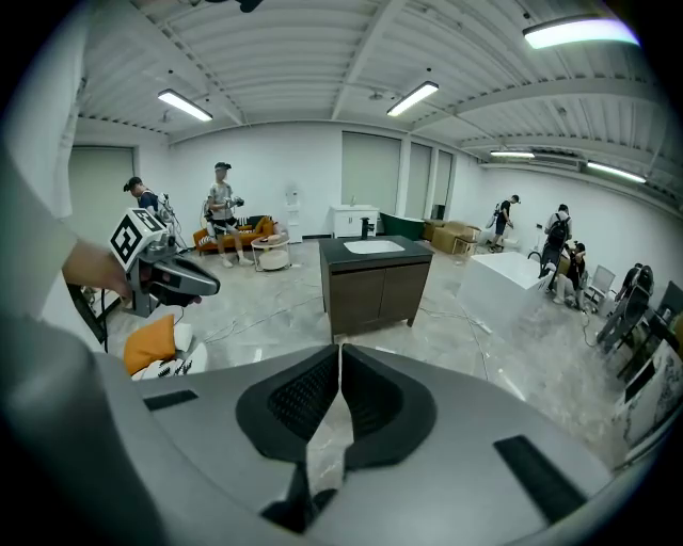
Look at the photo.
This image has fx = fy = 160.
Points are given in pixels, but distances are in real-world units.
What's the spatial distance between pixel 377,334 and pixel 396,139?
roughly 14.0 ft
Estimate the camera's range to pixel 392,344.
roughly 4.2 ft
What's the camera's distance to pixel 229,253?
roughly 10.1 ft
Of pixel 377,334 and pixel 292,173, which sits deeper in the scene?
pixel 292,173
